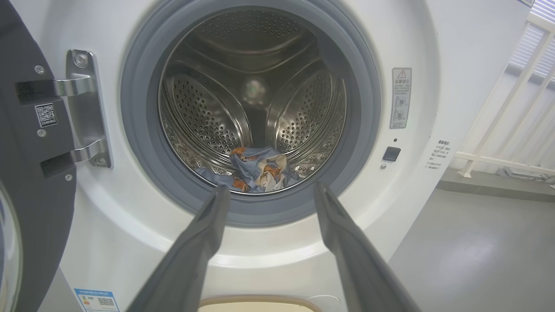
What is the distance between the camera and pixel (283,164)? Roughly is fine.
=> 48 centimeters
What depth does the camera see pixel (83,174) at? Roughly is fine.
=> 25 centimeters
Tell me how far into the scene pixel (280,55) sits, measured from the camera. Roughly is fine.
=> 47 centimeters
